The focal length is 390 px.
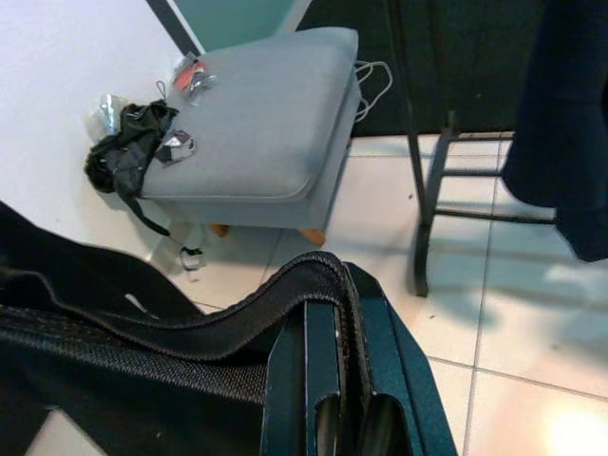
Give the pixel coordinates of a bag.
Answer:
[128, 157]

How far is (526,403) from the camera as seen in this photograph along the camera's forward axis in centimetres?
69.4

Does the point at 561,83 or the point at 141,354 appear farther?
the point at 561,83

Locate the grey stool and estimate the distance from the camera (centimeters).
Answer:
[257,133], 83.4 centimeters

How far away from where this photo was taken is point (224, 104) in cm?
94.0

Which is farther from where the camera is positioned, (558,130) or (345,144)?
(345,144)

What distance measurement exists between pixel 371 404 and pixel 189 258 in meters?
1.20

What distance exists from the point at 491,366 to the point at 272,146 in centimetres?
61.5

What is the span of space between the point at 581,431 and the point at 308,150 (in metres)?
0.69

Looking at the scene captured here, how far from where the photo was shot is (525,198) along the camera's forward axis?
0.51 metres

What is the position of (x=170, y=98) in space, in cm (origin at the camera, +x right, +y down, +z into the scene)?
(-36.7, -33.4, 104.7)

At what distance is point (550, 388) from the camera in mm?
694

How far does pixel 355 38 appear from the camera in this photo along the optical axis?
0.96 metres

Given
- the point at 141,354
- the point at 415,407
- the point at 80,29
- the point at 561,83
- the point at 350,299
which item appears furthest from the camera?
the point at 80,29

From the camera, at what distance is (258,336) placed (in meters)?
0.10

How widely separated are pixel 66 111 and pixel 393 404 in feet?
3.48

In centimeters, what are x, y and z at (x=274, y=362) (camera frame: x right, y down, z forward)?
(-0.6, 2.7, 7.4)

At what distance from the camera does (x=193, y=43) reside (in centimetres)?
120.2

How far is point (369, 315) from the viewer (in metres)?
0.08
